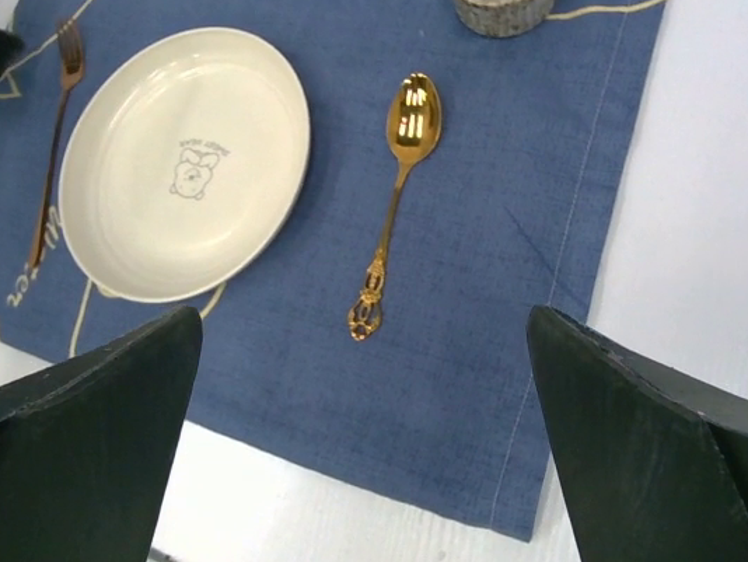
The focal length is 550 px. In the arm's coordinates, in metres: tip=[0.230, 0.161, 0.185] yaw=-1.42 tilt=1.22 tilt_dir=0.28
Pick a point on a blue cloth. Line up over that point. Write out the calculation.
Blue cloth: pixel (422, 414)
Going straight down, the gripper lands at: (462, 374)
Gap right in the picture ≈ -0.022 m
Gap up in the picture ≈ -0.021 m
Picture right, in the arm's axes = (cos(yaw), sin(yaw)) = (cos(-1.42), sin(-1.42)) = (0.150, -0.989)
Picture up, in the arm's axes = (-sin(yaw), cos(yaw)) = (0.989, 0.150)
Move = gap right · picture right + gap up · picture up = -0.022 · (0.150, -0.989) + (-0.021) · (0.989, 0.150) = (-0.024, 0.019) m
New position = tip + move = (0.230, 0.161) + (-0.024, 0.019) = (0.206, 0.180) m
Distance to move = √((-0.024)² + 0.019²) = 0.031 m
Lined up before the move (within 0.02 m)? 0.031 ≥ 0.02, so no
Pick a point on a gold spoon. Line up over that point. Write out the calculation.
Gold spoon: pixel (415, 112)
Going straight down, the gripper lands at: (462, 374)
Gap right in the picture ≈ -0.018 m
Gap up in the picture ≈ 0.152 m
Picture right, in the arm's axes = (cos(yaw), sin(yaw)) = (cos(-1.42), sin(-1.42)) = (0.150, -0.989)
Picture up, in the arm's axes = (-sin(yaw), cos(yaw)) = (0.989, 0.150)
Move = gap right · picture right + gap up · picture up = -0.018 · (0.150, -0.989) + 0.152 · (0.989, 0.150) = (0.148, 0.041) m
New position = tip + move = (0.230, 0.161) + (0.148, 0.041) = (0.378, 0.202) m
Distance to move = √(0.148² + 0.041²) = 0.154 m
Lined up before the move (within 0.02 m)? 0.154 ≥ 0.02, so no
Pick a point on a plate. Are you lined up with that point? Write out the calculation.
Plate: pixel (185, 161)
Going straight down, the gripper lands at: (462, 374)
Gap right in the picture ≈ -0.191 m
Gap up in the picture ≈ 0.152 m
Picture right, in the arm's axes = (cos(yaw), sin(yaw)) = (cos(-1.42), sin(-1.42)) = (0.150, -0.989)
Picture up, in the arm's axes = (-sin(yaw), cos(yaw)) = (0.989, 0.150)
Move = gap right · picture right + gap up · picture up = -0.191 · (0.150, -0.989) + 0.152 · (0.989, 0.150) = (0.122, 0.212) m
New position = tip + move = (0.230, 0.161) + (0.122, 0.212) = (0.352, 0.373) m
Distance to move = √(0.122² + 0.212²) = 0.245 m
Lined up (within 0.02 m)? 0.245 ≥ 0.02, so no
